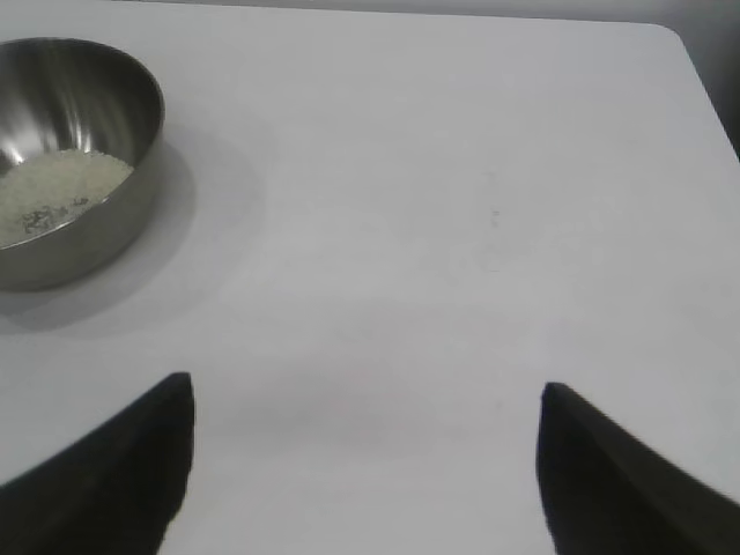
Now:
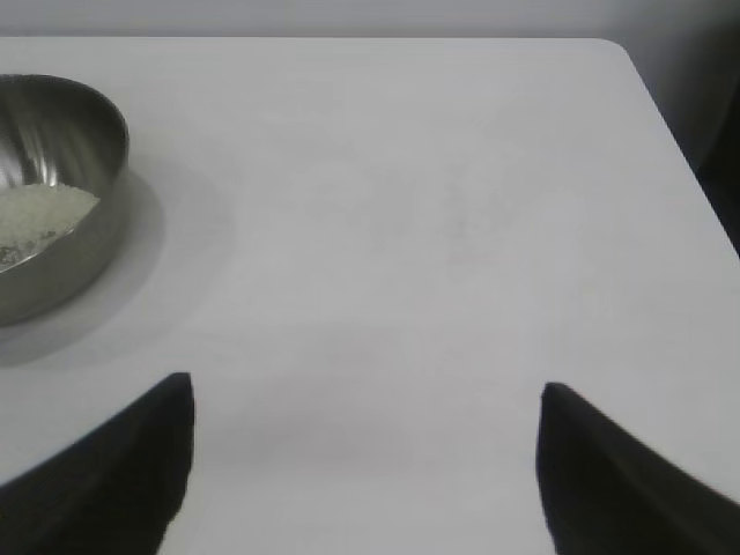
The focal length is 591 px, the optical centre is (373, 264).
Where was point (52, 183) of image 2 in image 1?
[86, 149]
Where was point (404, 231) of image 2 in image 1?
[438, 217]
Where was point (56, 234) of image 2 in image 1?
[89, 201]
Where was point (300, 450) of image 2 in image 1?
[322, 435]
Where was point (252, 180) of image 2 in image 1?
[286, 157]
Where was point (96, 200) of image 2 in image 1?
[130, 170]
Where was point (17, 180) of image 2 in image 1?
[52, 145]
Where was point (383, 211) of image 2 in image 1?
[417, 194]
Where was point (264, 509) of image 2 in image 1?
[283, 492]
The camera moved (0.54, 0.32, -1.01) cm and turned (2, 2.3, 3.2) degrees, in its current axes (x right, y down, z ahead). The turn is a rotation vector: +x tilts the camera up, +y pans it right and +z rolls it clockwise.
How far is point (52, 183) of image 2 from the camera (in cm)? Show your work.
In image 1: (86, 149)
Lens distortion: small
Without the rotation = (86, 149) rotated by (-2, -2.3, -3.2) degrees = (52, 185)
Parallax in y = 185 - 183 = 2 px, too small to triangulate
Depth by eye ≈ 46.7 cm
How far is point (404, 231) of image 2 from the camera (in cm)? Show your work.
In image 1: (438, 217)
Lens distortion: small
Without the rotation = (438, 217) rotated by (-2, -2.3, -3.2) degrees = (412, 235)
Parallax in x = 412 - 404 = 8 px, too small to triangulate
Depth by eye ≈ 45.0 cm
